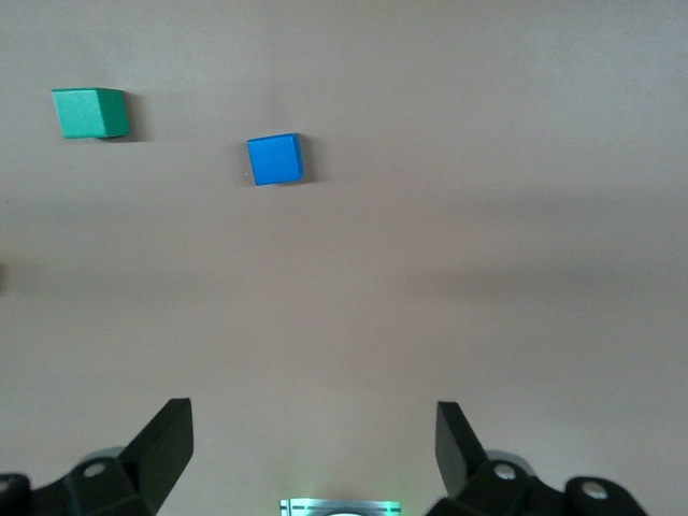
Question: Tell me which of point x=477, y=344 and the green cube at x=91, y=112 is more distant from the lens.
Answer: point x=477, y=344

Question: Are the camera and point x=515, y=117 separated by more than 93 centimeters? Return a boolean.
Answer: false

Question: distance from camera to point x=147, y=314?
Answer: roughly 56.5 centimeters

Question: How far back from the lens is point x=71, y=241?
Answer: roughly 53.3 centimeters

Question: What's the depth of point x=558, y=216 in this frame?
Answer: roughly 50.8 centimeters

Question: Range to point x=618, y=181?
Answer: roughly 49.2 centimeters

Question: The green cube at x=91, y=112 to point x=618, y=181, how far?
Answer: roughly 60.0 centimeters

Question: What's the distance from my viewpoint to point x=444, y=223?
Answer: roughly 51.4 centimeters

